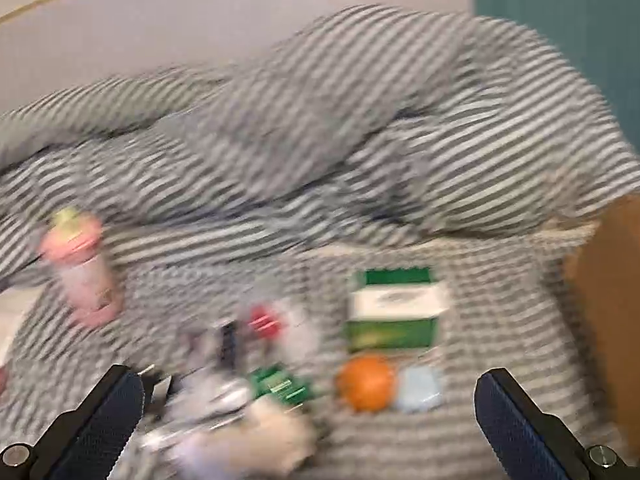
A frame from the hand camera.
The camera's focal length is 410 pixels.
> I need the 3D location of the pink bottle in the camera's coordinate frame (x right, y down, z forward). What is it in m?
[-0.296, -0.011, 0.439]
> How many m is the orange ball from the camera along each axis? The axes are x right, y down, z forward; give signed x, y, z.
[0.054, 0.112, 0.352]
